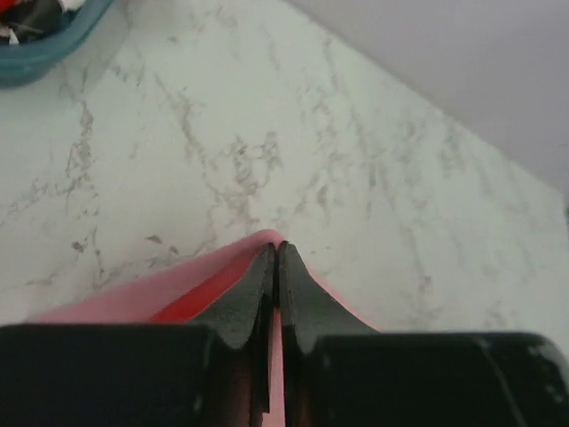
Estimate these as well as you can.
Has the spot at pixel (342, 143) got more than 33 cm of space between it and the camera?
Yes

